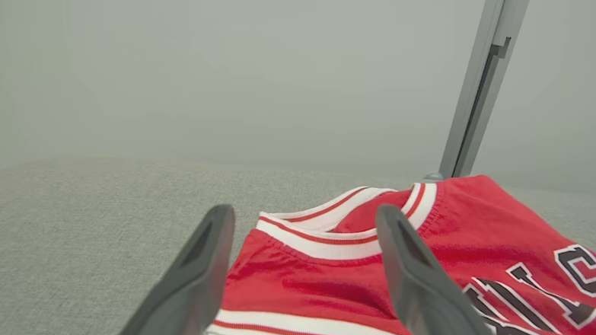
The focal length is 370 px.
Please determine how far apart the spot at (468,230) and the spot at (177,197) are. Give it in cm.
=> 25.3 centimeters
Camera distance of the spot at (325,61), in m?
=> 0.655 meters
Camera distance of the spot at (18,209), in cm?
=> 33.4 centimeters
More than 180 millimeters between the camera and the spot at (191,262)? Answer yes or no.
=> no
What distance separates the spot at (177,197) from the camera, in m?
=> 0.355 meters
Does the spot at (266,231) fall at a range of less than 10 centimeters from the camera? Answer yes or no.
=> no
